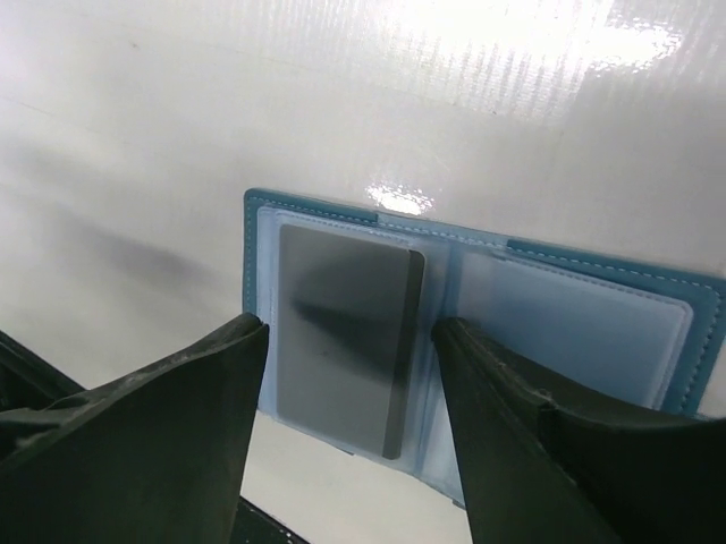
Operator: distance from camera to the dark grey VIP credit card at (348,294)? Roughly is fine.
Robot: Approximately 16 cm.
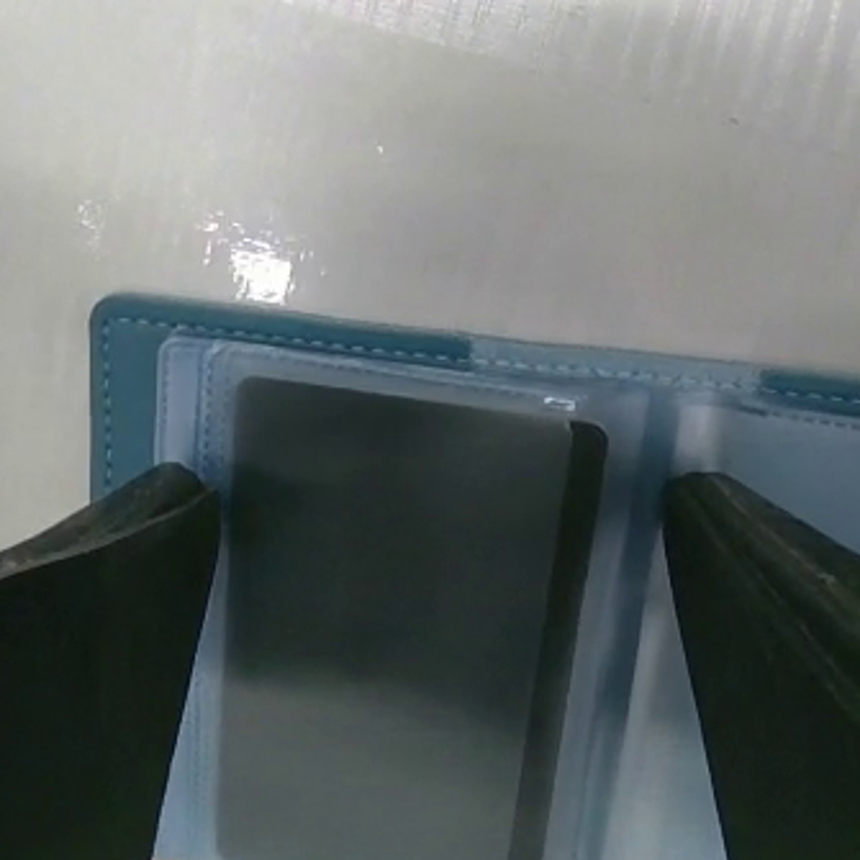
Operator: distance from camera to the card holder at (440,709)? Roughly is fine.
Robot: Approximately 16 cm.
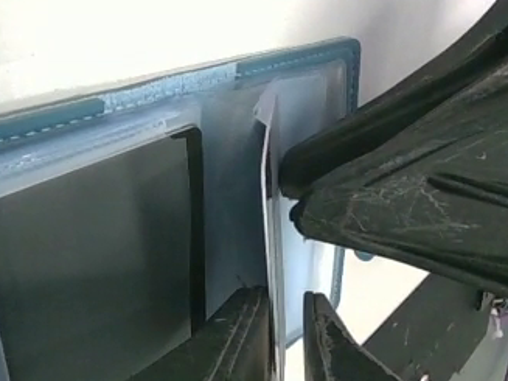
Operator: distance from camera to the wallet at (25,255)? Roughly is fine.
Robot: Approximately 12 cm.
